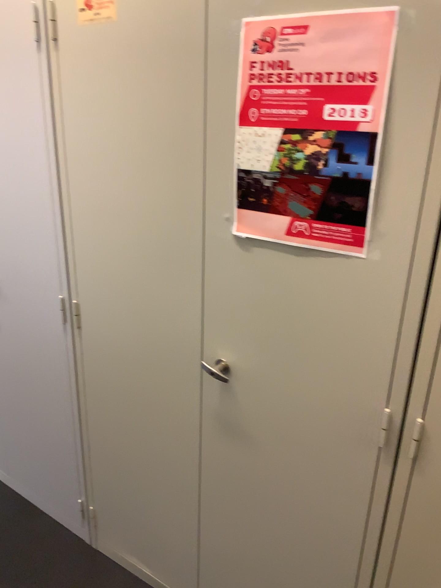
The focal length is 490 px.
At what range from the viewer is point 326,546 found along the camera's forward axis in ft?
3.90

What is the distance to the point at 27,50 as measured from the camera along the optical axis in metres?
1.32

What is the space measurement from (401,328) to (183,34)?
2.45 feet

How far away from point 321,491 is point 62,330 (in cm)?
91

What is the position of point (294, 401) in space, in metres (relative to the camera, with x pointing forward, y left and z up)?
(1.13, -0.17, -0.26)

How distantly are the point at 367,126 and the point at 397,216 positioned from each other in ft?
0.55

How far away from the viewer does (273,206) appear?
101 cm

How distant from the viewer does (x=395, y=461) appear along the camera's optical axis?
3.34ft

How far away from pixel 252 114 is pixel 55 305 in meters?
0.92

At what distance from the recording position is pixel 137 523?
64.3 inches

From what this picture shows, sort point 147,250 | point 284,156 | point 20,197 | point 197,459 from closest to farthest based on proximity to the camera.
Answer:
point 284,156, point 147,250, point 197,459, point 20,197

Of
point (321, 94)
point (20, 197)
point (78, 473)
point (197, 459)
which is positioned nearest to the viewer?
point (321, 94)

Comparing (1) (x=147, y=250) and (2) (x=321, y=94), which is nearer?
(2) (x=321, y=94)

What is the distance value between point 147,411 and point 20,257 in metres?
0.64

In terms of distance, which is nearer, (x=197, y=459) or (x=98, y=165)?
(x=98, y=165)

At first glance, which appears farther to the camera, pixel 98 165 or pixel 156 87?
pixel 98 165

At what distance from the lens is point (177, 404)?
4.46 ft

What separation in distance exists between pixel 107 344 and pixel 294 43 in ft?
3.14

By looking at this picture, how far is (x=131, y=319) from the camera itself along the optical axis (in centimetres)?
137

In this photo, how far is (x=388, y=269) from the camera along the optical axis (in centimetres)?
92

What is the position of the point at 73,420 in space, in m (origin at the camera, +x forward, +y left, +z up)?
(1.68, 0.50, -0.46)

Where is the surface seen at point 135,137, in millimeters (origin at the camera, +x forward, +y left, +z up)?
(1177, 202, 360)

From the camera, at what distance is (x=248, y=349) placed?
116 cm
